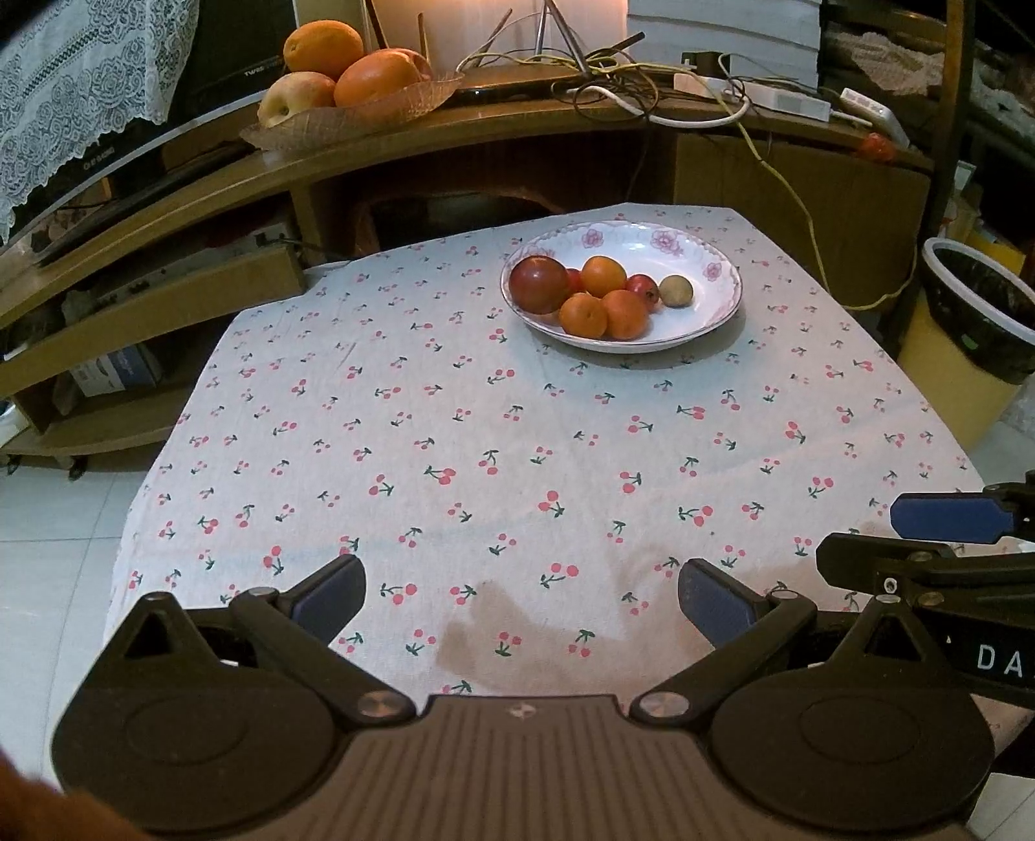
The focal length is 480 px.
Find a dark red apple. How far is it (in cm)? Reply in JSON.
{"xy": [539, 285], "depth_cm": 31.4}
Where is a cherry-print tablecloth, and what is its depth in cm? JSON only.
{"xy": [492, 453], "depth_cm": 28.7}
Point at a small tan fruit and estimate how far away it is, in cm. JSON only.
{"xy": [676, 292], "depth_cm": 33.8}
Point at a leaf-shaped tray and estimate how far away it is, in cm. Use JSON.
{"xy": [353, 117], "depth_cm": 34.5}
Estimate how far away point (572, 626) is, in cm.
21.3
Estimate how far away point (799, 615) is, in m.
0.08
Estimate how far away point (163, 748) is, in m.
0.04
